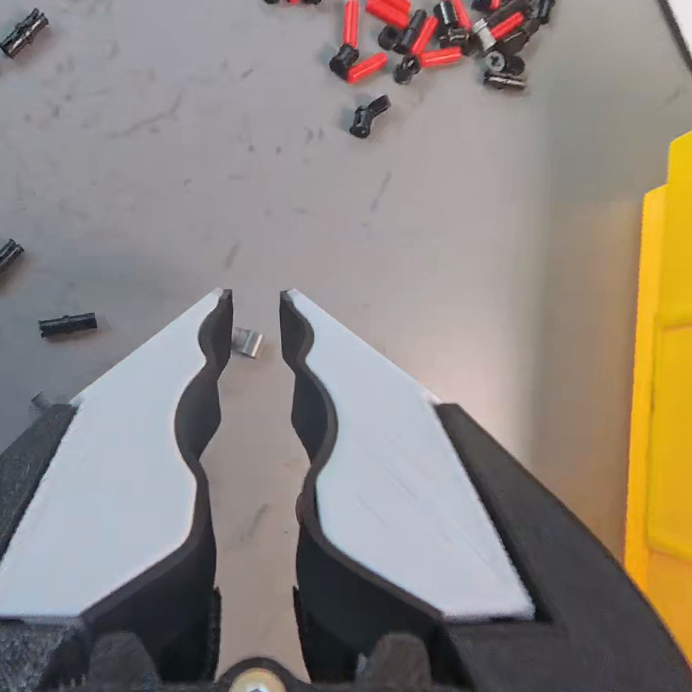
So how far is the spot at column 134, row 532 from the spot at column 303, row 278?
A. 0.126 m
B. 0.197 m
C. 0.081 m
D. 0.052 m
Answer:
A.
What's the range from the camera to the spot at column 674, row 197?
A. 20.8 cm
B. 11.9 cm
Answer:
A.
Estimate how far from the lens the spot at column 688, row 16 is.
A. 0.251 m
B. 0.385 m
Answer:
A.
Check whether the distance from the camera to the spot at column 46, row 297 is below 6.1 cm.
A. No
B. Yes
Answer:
A.
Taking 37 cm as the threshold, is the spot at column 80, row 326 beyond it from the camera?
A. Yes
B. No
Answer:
B.
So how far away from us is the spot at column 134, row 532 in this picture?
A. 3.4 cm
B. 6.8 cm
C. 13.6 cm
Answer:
B.
